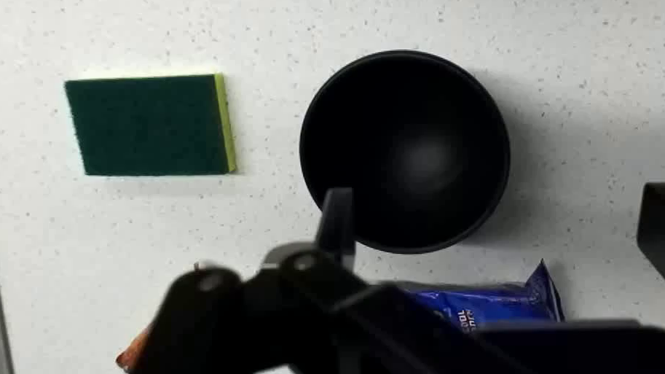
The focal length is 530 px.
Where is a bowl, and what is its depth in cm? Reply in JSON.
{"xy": [408, 146], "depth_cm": 36.5}
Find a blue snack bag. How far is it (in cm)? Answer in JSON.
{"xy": [486, 305], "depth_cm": 35.6}
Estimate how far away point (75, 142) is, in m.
0.402
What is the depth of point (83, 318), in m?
0.450
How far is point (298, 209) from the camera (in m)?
0.393
